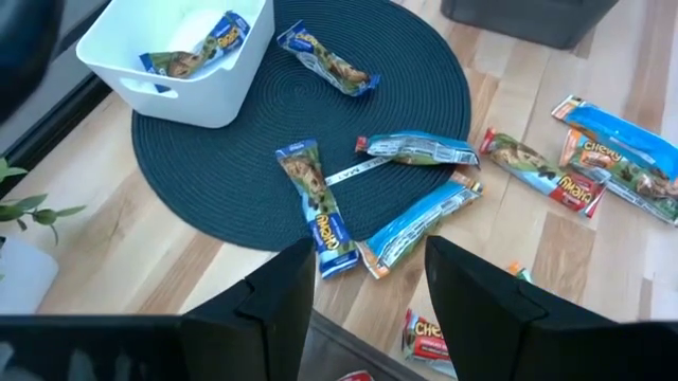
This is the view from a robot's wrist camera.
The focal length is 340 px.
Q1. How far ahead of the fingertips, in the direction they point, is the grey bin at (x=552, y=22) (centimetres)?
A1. Approx. 36.0 centimeters.

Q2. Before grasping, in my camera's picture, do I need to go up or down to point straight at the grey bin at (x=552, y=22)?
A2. Go up.

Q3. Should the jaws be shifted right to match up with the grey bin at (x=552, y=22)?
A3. Yes

